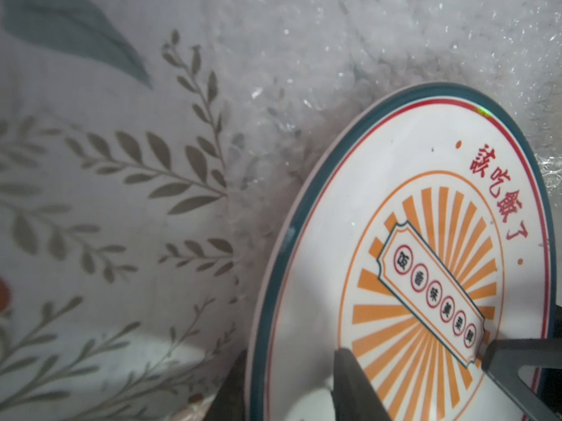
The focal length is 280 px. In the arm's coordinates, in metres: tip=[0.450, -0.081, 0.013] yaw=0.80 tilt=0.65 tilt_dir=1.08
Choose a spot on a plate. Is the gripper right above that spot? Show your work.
Plate: pixel (411, 271)
Going straight down, the gripper lands at: (303, 363)
Gap right in the picture ≈ 0.056 m
Gap up in the picture ≈ 0.014 m
Picture right, in the arm's axes = (cos(yaw), sin(yaw)) = (cos(0.80), sin(0.80)) = (0.697, 0.717)
Picture up, in the arm's axes = (-sin(yaw), cos(yaw)) = (-0.717, 0.697)
Move = gap right · picture right + gap up · picture up = 0.056 · (0.697, 0.717) + 0.014 · (-0.717, 0.697) = (0.029, 0.050) m
Target = tip + move = (0.450, -0.081) + (0.029, 0.050) = (0.479, -0.031) m
Distance to move = √(0.029² + 0.050²) = 0.058 m
Lined up (within 0.02 m)? 0.058 ≥ 0.02, so no
